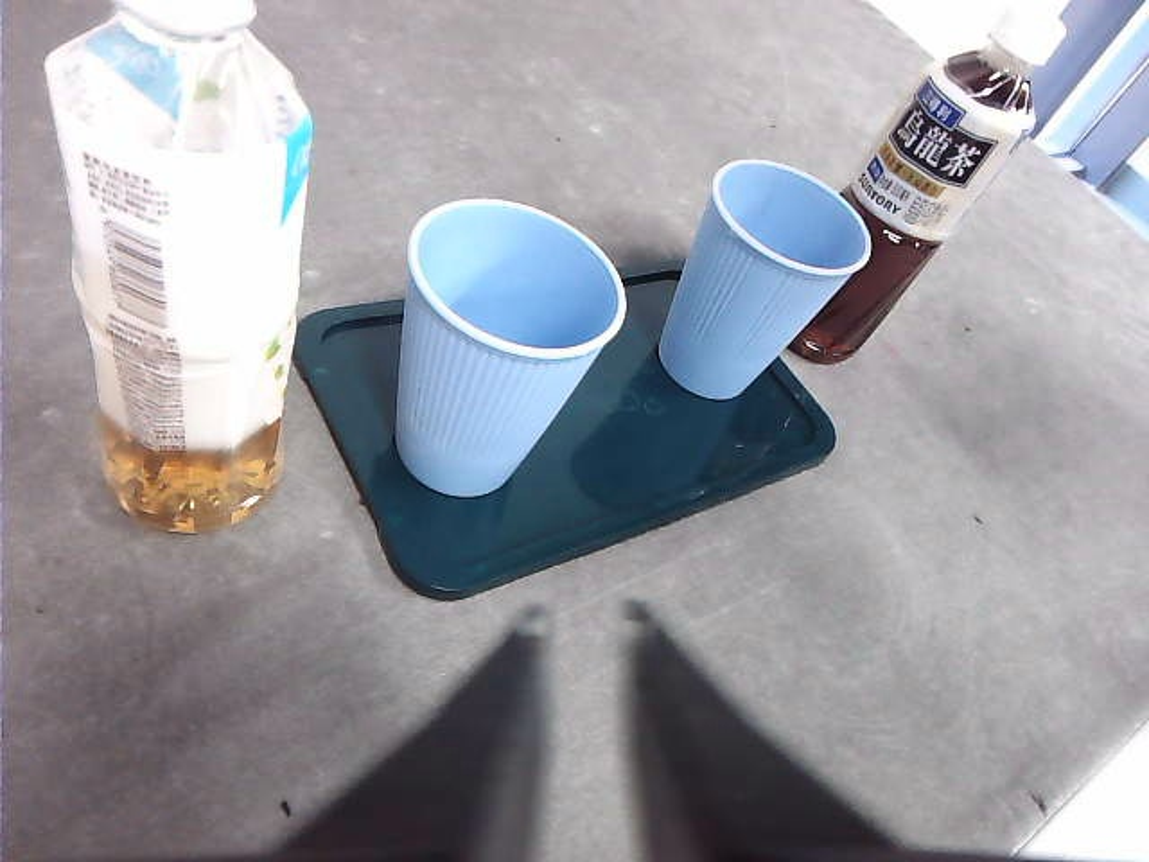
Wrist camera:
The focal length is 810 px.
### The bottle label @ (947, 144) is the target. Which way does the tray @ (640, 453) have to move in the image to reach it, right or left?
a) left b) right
b

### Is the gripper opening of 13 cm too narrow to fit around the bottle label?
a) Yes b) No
b

